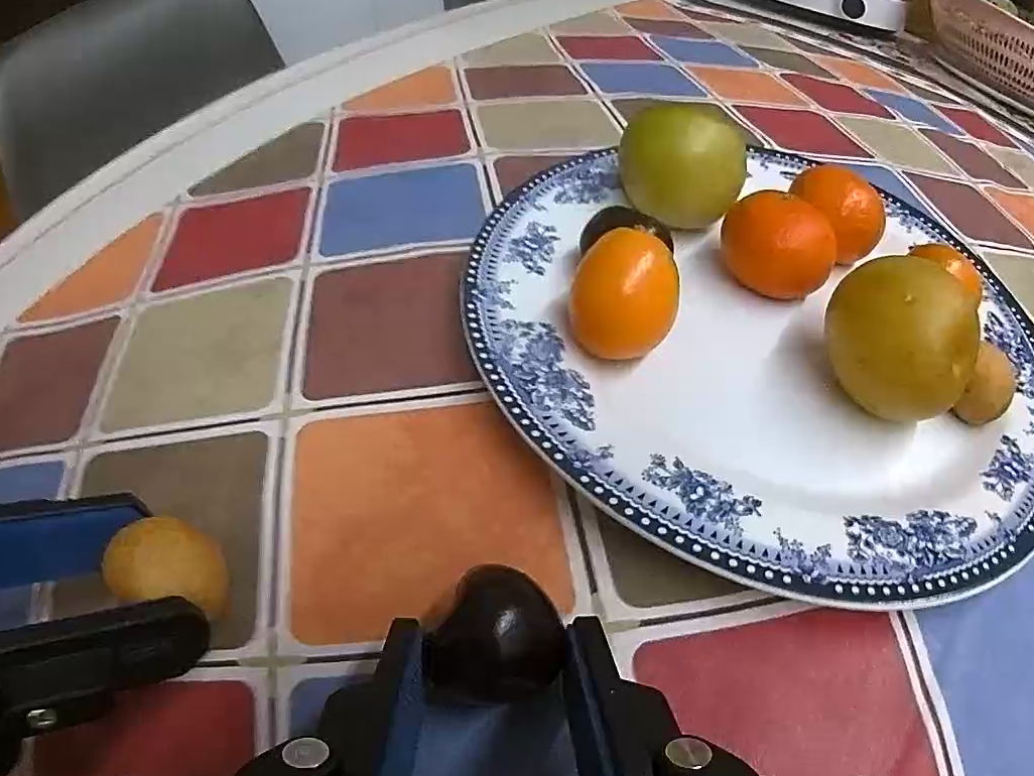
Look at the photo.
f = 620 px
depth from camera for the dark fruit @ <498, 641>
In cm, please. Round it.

The camera is 11cm from the dark fruit @ <498, 641>.

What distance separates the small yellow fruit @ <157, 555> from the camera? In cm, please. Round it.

11cm, roughly.

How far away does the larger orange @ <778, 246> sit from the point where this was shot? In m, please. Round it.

Depth: 0.18m.

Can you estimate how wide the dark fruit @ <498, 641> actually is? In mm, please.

Just about 25mm.

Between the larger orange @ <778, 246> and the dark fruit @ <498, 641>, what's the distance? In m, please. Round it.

Just about 0.15m.

